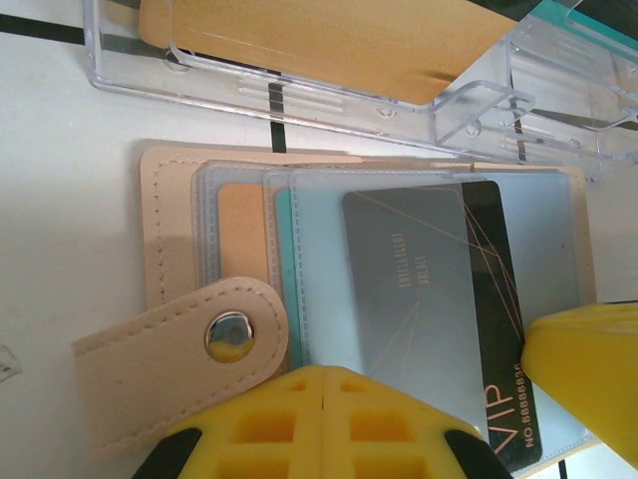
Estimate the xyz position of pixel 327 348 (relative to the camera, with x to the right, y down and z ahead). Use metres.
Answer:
(0.003, 0.026, 0.096)

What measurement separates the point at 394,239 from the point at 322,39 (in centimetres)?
5.4

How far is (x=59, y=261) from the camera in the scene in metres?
0.080

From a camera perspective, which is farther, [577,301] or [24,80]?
[577,301]

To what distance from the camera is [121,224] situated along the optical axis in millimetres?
86

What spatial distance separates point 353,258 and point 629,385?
0.071 m

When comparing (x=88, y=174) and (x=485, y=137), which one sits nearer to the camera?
(x=88, y=174)

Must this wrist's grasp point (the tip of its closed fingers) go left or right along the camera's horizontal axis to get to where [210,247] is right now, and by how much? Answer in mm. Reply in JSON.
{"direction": "left", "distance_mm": 26}

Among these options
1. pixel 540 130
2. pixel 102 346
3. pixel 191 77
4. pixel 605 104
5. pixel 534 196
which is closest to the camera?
pixel 102 346

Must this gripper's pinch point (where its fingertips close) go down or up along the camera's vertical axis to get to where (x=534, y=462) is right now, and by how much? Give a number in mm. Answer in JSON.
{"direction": "down", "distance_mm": 35}

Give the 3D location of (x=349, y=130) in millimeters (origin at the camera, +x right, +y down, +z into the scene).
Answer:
(9, -33, 115)

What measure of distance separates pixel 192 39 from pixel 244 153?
28mm

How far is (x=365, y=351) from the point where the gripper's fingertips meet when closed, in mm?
14

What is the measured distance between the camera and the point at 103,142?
8.6 centimetres

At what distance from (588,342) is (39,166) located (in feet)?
0.444

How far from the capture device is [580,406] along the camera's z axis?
0.101m

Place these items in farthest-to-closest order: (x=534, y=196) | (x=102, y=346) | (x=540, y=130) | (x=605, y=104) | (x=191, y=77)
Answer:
1. (x=605, y=104)
2. (x=540, y=130)
3. (x=534, y=196)
4. (x=191, y=77)
5. (x=102, y=346)

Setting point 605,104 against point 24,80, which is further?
point 605,104

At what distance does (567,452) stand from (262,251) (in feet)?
0.389

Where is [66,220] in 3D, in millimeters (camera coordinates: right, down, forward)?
(-52, -5, 81)

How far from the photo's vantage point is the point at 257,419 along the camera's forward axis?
0.234ft

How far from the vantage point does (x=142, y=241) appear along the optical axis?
0.287 ft

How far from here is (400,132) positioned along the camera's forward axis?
12.4cm

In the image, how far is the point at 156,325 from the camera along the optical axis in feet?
0.254

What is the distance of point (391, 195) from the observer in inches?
4.30

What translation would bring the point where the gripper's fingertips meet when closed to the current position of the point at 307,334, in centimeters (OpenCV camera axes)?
(-0.4, -1.2, 0.1)

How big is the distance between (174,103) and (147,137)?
0.43 inches
